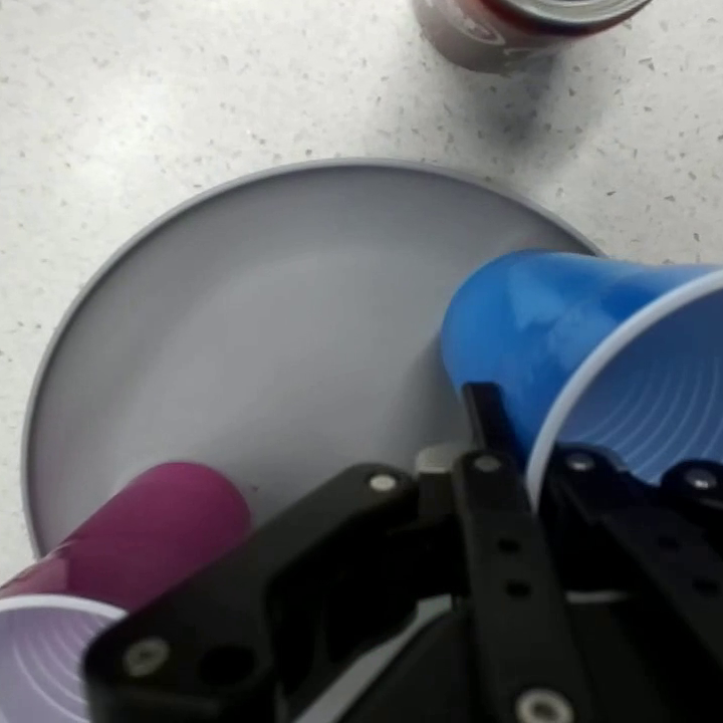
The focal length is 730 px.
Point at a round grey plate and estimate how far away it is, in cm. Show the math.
Pixel: (240, 359)
Endpoints: (25, 436), (572, 230)
Apparent span = √((572 - 25)² + (436 - 230)²) = 585 px
Actual span ≈ 22.0 cm
Distance from the camera = focal length · actual span / apparent span = 730 · 22.0 / 585 = 27.5 cm
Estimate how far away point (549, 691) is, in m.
0.071
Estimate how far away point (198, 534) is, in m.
0.248
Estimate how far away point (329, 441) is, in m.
0.297
